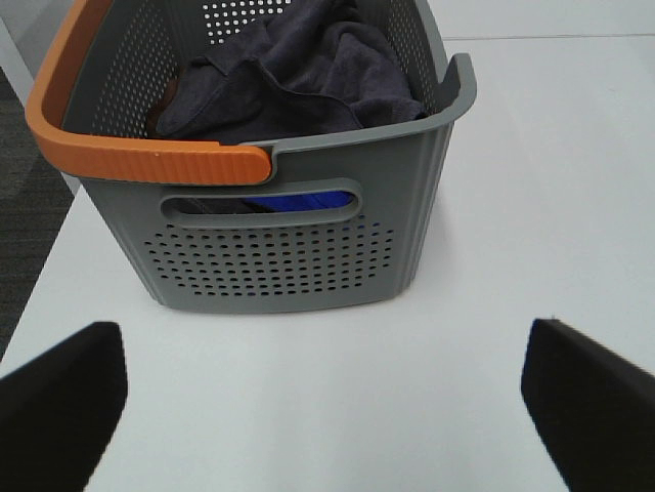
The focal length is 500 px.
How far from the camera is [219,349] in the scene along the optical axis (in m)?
0.399

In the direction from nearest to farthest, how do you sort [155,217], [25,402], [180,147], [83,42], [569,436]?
1. [25,402]
2. [569,436]
3. [180,147]
4. [155,217]
5. [83,42]

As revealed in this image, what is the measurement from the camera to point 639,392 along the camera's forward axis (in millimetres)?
85

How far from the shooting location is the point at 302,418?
36.2 centimetres

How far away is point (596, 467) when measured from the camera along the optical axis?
0.095 metres

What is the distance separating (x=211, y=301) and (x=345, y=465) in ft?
0.512

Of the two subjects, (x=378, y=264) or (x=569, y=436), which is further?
(x=378, y=264)

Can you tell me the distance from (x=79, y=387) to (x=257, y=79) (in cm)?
37.0

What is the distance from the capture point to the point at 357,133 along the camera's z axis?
26.9 cm

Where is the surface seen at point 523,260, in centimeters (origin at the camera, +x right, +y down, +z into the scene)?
(17.5, 3.3, 44.9)

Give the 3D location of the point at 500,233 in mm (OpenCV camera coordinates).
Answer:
(163, 9, 470)

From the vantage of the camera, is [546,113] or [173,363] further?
[546,113]

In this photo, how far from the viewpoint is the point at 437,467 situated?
1.110ft

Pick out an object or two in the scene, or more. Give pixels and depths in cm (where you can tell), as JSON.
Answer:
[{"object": "grey perforated basket", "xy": [298, 257], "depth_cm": 35.3}, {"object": "dark purple-grey towel", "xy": [292, 83]}]

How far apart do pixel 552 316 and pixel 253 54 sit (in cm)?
36.5

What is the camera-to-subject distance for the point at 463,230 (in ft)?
1.556

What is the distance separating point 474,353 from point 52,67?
354 millimetres

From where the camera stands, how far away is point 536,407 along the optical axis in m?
0.116
